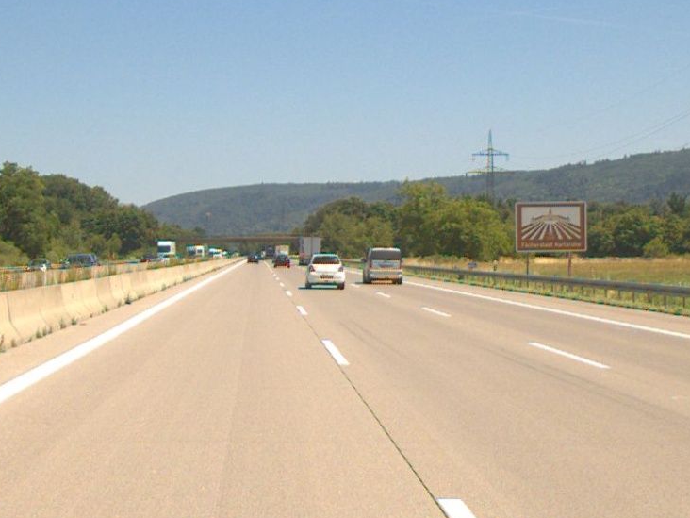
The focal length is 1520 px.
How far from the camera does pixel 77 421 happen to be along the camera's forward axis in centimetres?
1402

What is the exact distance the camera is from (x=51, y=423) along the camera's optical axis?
13.8 metres

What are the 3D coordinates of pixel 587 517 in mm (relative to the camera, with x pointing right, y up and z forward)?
(1457, -1474, 9136)

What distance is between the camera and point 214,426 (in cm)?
1367

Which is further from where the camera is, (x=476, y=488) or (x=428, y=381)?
(x=428, y=381)

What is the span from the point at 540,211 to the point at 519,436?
212 ft

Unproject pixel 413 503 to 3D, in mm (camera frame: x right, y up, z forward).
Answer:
(426, -1455, 9537)

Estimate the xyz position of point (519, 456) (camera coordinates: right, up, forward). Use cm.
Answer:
(137, -146, 1189)

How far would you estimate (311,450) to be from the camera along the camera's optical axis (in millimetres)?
12155

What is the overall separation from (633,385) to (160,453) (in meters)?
8.50

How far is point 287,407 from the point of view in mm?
15485

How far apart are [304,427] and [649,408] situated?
13.7 ft

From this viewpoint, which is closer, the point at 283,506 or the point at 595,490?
the point at 283,506

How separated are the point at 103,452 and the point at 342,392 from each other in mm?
5753

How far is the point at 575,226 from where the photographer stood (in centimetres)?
7734

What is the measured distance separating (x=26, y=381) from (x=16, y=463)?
726cm

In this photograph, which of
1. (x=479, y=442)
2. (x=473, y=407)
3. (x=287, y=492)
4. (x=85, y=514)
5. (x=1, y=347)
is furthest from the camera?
(x=1, y=347)

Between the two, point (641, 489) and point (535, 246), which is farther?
point (535, 246)

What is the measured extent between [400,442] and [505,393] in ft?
15.6

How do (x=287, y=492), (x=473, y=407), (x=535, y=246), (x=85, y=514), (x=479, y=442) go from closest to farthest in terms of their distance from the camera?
(x=85, y=514) → (x=287, y=492) → (x=479, y=442) → (x=473, y=407) → (x=535, y=246)

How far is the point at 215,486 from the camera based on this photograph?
10203 millimetres

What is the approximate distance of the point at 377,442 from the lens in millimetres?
12657

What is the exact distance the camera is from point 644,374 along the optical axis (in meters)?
20.5
